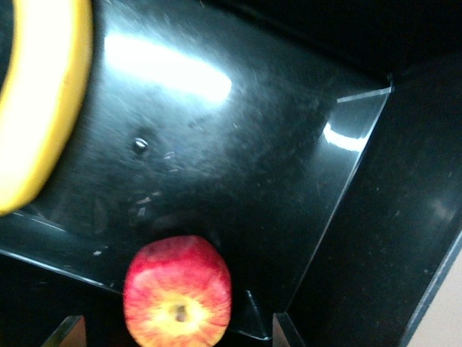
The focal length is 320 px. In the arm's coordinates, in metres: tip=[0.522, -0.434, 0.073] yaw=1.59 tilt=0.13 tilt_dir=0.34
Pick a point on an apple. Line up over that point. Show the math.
Apple: pixel (177, 288)
Spot straight below the gripper: (181, 304)
Gap right in the picture: about -0.002 m
Gap up in the picture: about 0.010 m
Picture right, in the arm's axes = (cos(yaw), sin(yaw)) = (cos(1.59), sin(1.59)) = (-0.019, 1.000)
Picture up, in the arm's axes = (-sin(yaw), cos(yaw)) = (-1.000, -0.019)
Move = gap right * picture right + gap up * picture up = -0.002 * (-0.019, 1.000) + 0.010 * (-1.000, -0.019) = (-0.010, -0.002) m
Target = tip + move = (0.522, -0.434) + (-0.010, -0.002) = (0.512, -0.436) m
Distance to move = sqrt((-0.010)^2 + (-0.002)^2) = 0.010 m
Lined up before the move (within 0.02 m)? 0.010 < 0.02, so yes
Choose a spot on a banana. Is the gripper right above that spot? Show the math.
Banana: pixel (25, 136)
Spot straight below the gripper: (181, 304)
Gap right in the picture: about -0.086 m
Gap up in the picture: about 0.095 m
Picture right, in the arm's axes = (cos(yaw), sin(yaw)) = (cos(1.59), sin(1.59)) = (-0.019, 1.000)
Picture up, in the arm's axes = (-sin(yaw), cos(yaw)) = (-1.000, -0.019)
Move = gap right * picture right + gap up * picture up = -0.086 * (-0.019, 1.000) + 0.095 * (-1.000, -0.019) = (-0.093, -0.088) m
Target = tip + move = (0.522, -0.434) + (-0.093, -0.088) = (0.429, -0.522) m
Distance to move = sqrt((-0.093)^2 + (-0.088)^2) = 0.128 m
Lined up (within 0.02 m)? 0.128 >= 0.02, so no
